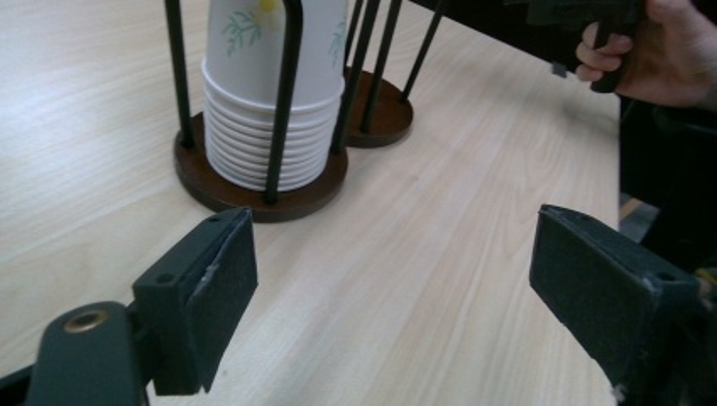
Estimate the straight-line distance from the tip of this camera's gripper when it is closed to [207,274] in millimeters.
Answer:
58

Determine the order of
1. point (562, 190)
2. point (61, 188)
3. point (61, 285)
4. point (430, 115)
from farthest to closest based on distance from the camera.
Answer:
point (430, 115)
point (562, 190)
point (61, 188)
point (61, 285)

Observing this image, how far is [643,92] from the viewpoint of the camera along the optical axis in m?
0.35

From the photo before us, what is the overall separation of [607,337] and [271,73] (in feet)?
0.48

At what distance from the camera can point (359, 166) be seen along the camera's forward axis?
0.26 meters

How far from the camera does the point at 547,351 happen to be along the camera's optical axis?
190 millimetres

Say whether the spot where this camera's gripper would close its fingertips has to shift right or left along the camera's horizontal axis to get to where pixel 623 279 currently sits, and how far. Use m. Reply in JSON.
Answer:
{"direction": "right", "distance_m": 0.036}

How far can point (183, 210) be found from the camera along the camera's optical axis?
0.20m

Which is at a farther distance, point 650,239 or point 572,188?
point 650,239

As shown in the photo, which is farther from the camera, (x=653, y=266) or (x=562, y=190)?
(x=562, y=190)

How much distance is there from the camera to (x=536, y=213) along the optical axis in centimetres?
27.1

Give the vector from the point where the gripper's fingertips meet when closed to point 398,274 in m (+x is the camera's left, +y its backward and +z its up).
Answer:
(-0.012, -0.089, -0.033)

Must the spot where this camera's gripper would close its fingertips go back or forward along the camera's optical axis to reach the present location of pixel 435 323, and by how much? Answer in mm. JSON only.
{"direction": "forward", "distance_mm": 73}

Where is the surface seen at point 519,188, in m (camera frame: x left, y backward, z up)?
(-0.128, -0.287, 0.011)

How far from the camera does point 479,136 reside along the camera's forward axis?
0.33m

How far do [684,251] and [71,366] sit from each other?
0.57 meters

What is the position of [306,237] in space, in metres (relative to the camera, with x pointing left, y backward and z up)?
(0.028, -0.204, -0.020)

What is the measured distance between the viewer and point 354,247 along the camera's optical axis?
20.7 centimetres

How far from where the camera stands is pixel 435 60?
0.43 m

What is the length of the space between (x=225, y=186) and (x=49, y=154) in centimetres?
10.0

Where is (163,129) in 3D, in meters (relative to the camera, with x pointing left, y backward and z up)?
(0.126, -0.238, 0.048)

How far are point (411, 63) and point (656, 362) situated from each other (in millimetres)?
390

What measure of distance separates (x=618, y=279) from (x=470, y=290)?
14.6 cm

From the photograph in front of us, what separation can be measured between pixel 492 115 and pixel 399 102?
113 mm

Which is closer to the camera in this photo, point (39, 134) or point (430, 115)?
point (39, 134)

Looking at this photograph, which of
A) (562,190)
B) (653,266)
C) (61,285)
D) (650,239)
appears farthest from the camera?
(650,239)

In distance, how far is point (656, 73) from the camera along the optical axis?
1.122ft
